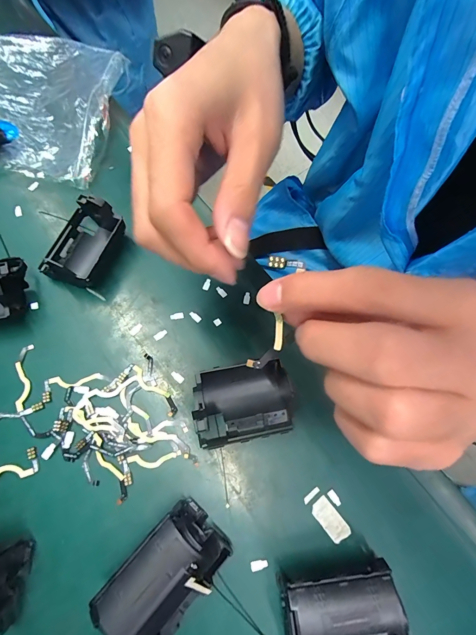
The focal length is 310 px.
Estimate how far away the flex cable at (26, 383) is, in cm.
24.3
